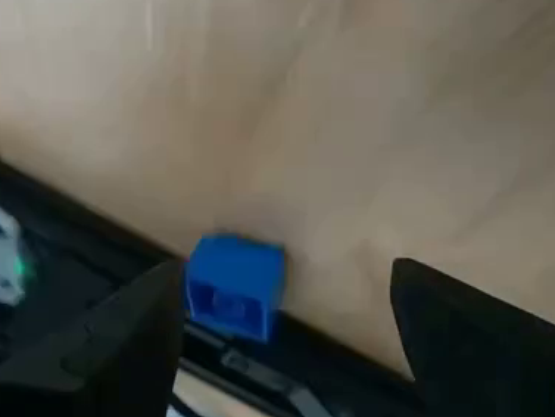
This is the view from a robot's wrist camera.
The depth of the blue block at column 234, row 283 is 16.8 centimeters.
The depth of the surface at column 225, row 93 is 13.6 centimeters.
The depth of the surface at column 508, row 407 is 6.8 centimeters.
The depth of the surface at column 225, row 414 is 32.2 centimeters.
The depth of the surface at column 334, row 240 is 16.8 centimeters.
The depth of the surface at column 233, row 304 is 17.4 centimeters.
